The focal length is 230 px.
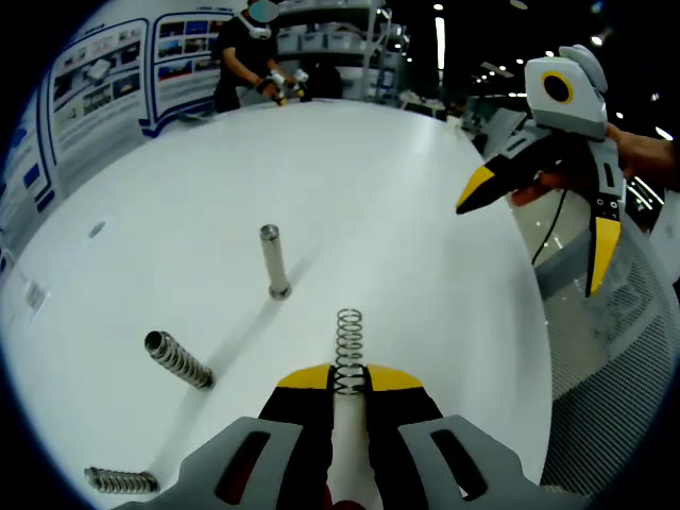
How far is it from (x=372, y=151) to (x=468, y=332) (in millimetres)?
384

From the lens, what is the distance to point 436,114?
4292 mm

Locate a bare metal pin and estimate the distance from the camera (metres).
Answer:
(274, 260), 0.133 metres

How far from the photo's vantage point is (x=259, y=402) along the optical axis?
0.105 m

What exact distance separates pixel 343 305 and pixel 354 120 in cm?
71.8

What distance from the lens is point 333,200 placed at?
0.851 ft

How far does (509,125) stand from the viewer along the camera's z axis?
68.7cm

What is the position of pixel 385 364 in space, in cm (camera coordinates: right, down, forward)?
(2.6, 6.6, 13.0)

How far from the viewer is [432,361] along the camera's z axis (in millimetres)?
132

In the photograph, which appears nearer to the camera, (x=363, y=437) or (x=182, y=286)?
(x=363, y=437)

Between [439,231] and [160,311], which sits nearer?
[160,311]

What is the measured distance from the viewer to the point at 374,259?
19.5 centimetres

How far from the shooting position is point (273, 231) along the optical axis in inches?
4.80

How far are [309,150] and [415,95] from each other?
5719mm

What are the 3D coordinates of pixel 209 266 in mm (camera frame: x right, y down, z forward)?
(-116, 5, 170)

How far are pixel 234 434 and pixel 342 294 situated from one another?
126mm

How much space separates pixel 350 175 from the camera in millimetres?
313

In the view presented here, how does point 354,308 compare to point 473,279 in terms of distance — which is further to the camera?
point 473,279
